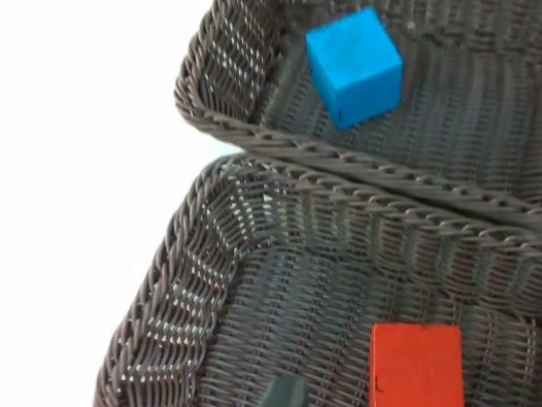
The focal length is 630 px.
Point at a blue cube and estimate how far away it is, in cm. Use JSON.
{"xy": [352, 65], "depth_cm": 40.9}
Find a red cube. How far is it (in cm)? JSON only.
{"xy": [417, 373], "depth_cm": 34.1}
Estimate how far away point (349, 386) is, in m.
0.39
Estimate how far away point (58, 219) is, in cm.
45.5
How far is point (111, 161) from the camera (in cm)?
47.2
